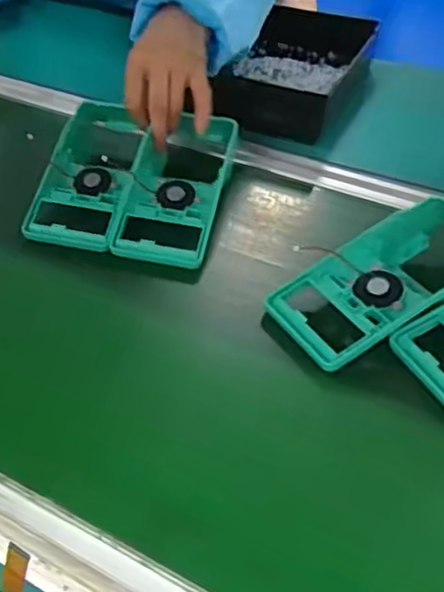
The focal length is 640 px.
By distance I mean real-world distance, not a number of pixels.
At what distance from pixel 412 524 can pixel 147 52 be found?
0.626 meters

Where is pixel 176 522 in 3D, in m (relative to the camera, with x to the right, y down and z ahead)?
(-0.056, 0.272, 0.771)

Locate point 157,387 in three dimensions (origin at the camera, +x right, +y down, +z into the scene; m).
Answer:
(-0.077, 0.108, 0.753)

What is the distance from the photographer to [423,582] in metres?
0.803

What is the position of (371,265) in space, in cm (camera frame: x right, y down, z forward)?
(11.5, -2.4, 51.7)

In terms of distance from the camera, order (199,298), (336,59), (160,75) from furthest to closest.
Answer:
(336,59), (199,298), (160,75)

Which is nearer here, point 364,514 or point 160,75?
point 160,75

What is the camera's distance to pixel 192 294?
0.737m

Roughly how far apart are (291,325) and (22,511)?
228mm

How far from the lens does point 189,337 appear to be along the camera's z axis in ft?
2.456

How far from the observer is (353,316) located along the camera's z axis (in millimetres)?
476

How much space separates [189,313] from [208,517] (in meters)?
0.251

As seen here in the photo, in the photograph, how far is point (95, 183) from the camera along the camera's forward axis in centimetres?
57.2

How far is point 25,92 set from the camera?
28.98 inches

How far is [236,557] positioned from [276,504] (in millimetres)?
80

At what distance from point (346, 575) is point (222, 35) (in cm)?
63.5

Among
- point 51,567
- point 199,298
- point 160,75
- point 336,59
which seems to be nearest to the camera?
point 51,567

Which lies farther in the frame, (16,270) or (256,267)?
(256,267)

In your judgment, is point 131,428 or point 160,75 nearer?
point 160,75

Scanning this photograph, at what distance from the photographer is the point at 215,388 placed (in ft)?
2.526

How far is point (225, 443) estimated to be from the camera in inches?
30.79

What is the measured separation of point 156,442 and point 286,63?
1.634 feet

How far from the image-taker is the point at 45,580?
32.4 cm
